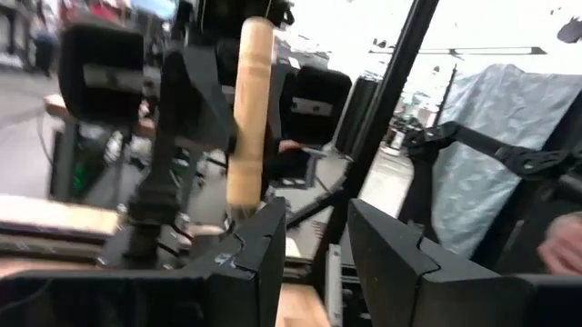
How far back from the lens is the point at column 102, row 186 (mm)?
That's 2093 mm.
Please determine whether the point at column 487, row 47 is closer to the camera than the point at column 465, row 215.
no
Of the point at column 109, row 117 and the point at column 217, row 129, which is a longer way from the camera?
The point at column 109, row 117, it's more distant.
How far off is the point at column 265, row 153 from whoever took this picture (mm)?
160 mm, roughly.
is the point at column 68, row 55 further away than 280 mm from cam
no
